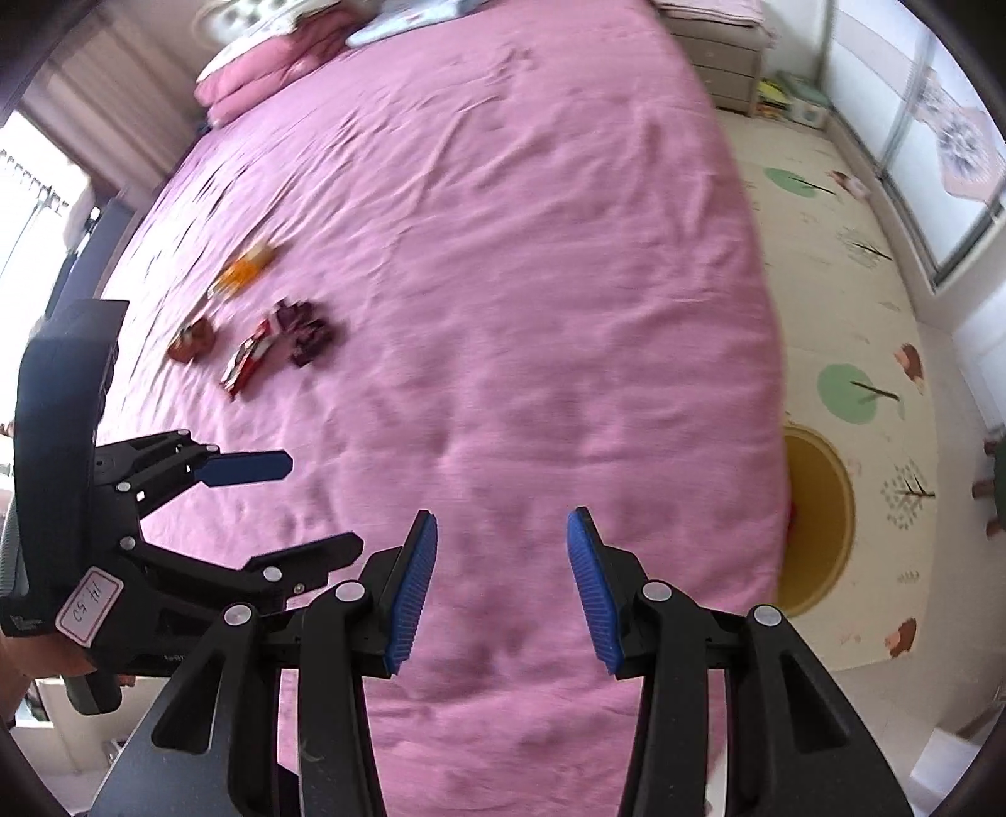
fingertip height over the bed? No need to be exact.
About 15 centimetres.

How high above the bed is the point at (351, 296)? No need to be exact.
About 0 centimetres.

